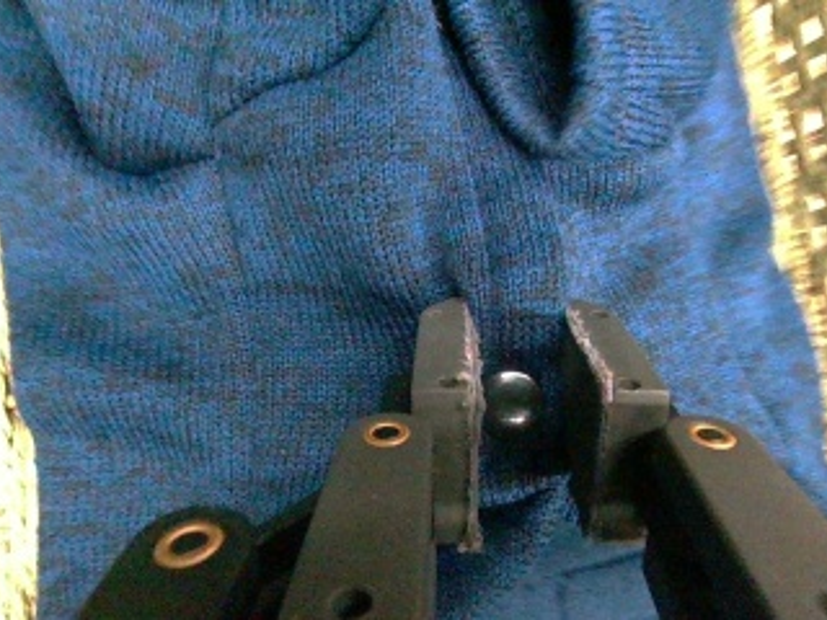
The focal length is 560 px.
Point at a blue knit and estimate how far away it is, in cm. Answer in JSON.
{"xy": [285, 169], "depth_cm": 10.9}
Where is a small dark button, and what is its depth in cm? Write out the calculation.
Position in the image: (512, 393)
Edge pixels: (512, 370), (512, 440)
Size in pixels = 440 - 370 = 70 px
Real size: about 1.3 cm
Depth = focal length * real size / size in pixels = 560 * 1.3 / 70 = 10.4 cm
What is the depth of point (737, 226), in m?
0.16
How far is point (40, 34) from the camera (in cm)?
9.6
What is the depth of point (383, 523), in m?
0.06
